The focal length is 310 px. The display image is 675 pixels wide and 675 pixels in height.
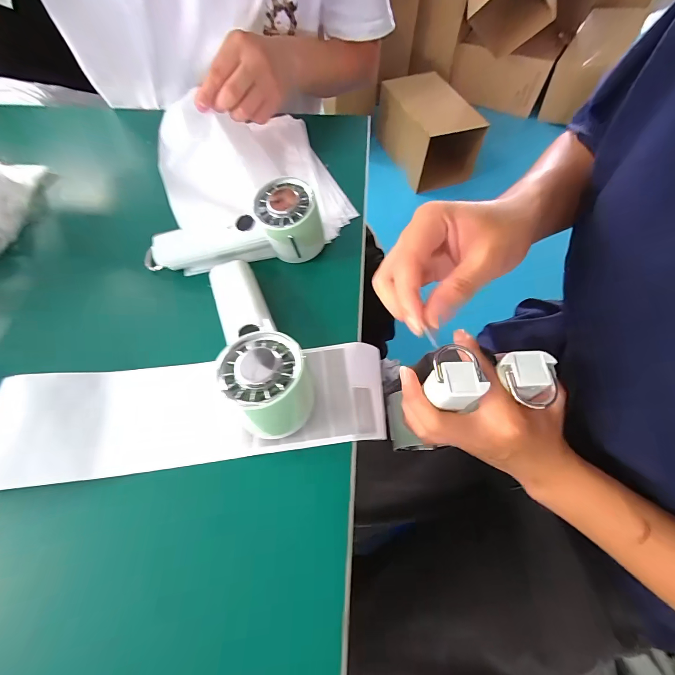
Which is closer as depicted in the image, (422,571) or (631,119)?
(631,119)

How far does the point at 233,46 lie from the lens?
333 millimetres

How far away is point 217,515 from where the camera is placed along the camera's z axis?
1.485 feet

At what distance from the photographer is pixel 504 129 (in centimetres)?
168.4

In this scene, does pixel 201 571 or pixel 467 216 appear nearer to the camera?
pixel 467 216

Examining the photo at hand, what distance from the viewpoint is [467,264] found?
0.667ft

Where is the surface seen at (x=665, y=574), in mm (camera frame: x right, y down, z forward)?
(255, 184, 243)

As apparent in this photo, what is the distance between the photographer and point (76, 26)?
40.1 centimetres

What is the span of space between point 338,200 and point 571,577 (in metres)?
0.487

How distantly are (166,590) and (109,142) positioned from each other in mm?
638

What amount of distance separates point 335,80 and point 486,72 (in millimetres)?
1564

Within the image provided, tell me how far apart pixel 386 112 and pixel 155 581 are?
1833 millimetres

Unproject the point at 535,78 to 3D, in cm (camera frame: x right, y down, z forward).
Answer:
(99.9, -130.6, 157.3)

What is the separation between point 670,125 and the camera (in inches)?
8.15

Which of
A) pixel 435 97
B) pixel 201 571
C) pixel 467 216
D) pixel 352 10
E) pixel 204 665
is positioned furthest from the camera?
pixel 435 97

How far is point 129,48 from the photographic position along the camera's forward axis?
1.404ft

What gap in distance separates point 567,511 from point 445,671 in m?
0.206

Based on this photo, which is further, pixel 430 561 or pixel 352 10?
pixel 352 10

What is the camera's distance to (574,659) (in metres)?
0.282

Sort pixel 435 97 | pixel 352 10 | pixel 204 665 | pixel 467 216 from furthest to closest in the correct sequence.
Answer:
pixel 435 97
pixel 352 10
pixel 204 665
pixel 467 216

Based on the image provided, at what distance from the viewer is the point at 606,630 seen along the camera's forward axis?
28.9 centimetres

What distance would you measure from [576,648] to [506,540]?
0.096m

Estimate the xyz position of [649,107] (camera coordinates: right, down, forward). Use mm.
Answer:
(224, -165, 224)
